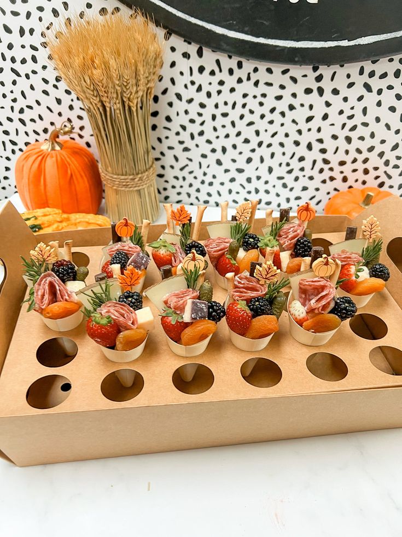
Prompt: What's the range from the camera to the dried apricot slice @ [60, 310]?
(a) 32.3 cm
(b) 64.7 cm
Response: (b) 64.7 cm

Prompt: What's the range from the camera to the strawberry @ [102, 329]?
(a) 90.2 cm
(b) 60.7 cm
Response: (b) 60.7 cm

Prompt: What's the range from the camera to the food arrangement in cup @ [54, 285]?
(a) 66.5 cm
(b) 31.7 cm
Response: (a) 66.5 cm

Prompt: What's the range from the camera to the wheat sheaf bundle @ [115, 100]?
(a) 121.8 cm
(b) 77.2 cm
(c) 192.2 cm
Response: (b) 77.2 cm

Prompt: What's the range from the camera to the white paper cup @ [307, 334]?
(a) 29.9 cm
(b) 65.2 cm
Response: (b) 65.2 cm

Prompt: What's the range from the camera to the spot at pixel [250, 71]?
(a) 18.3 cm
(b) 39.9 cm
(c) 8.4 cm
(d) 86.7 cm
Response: (d) 86.7 cm

